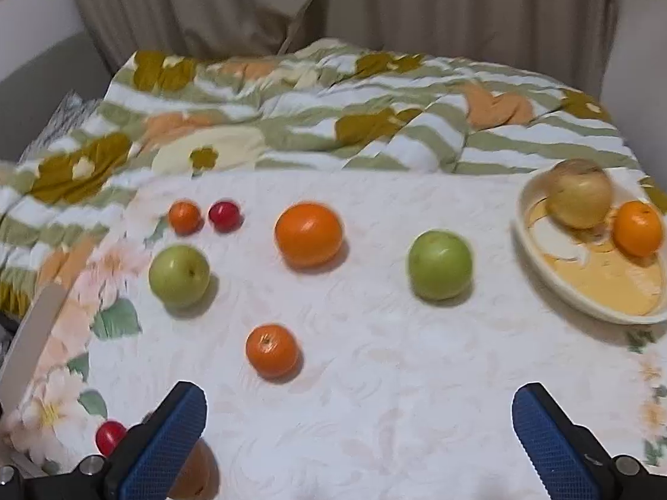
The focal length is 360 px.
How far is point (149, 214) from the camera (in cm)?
38.0
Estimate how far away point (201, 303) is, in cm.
29.7
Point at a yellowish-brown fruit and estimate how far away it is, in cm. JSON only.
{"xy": [578, 185], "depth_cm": 27.5}
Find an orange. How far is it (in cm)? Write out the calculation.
Location: (308, 233)
Endpoints: (277, 244), (341, 223)
Apparent size = √((341 - 277)² + (244 - 223)²) = 67 px
True size ≈ 5.5 cm
Distance from the camera = focal length · true size / apparent size = 360 · 5.5 / 67 = 29.6 cm
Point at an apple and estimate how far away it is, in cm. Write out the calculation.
Location: (440, 257)
Endpoints: (440, 230), (440, 300)
Apparent size = 300 - 230 = 70 px
True size ≈ 5.3 cm
Distance from the camera = focal length · true size / apparent size = 360 · 5.3 / 70 = 27.3 cm
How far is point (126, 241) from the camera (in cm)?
35.5
